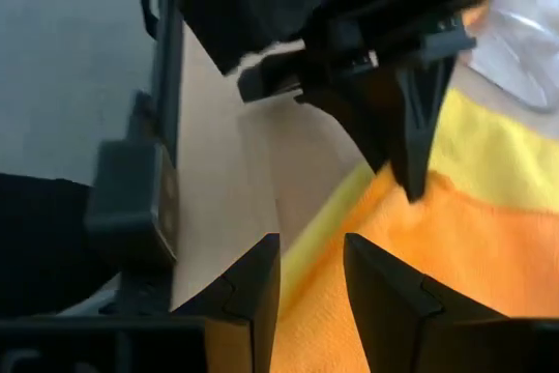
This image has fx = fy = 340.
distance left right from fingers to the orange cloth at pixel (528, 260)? Probably 12.3 cm right.
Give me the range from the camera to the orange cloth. 18.7 cm from the camera.
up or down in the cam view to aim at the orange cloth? That's a move down.
